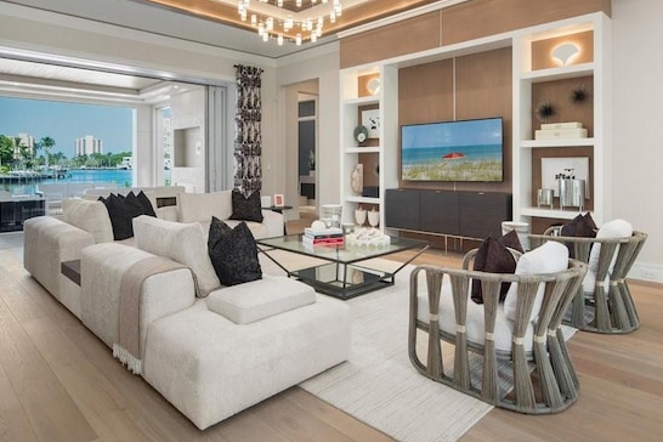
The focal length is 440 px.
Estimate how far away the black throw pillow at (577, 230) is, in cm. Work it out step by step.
Opposite edges: (565, 244), (597, 227)
Physical span ≈ 28.6 cm
Span in pixels = √((597 - 565)² + (244 - 227)²) = 36 px
Distance from the camera = focal length · physical span / span in pixels = 440 · 28.6 / 36 = 349.6 cm
